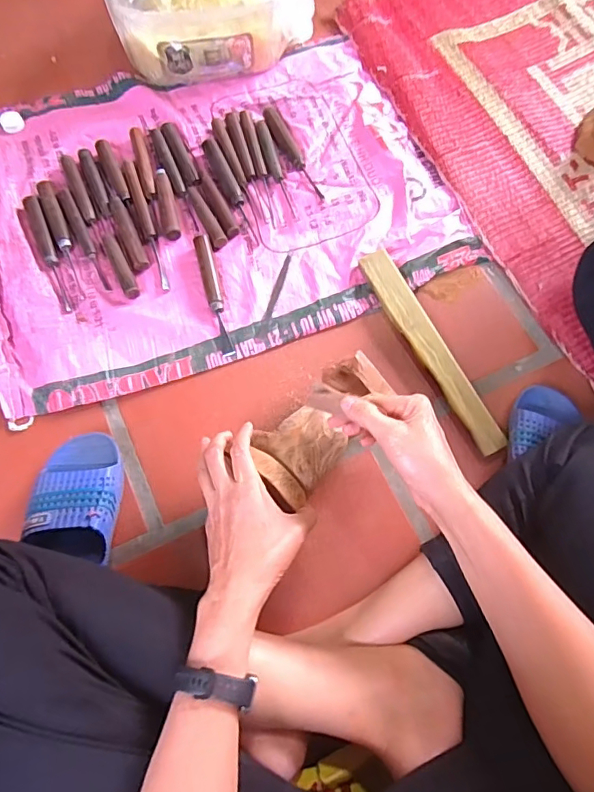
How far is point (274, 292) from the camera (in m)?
0.652
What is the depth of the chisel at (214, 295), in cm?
64.0
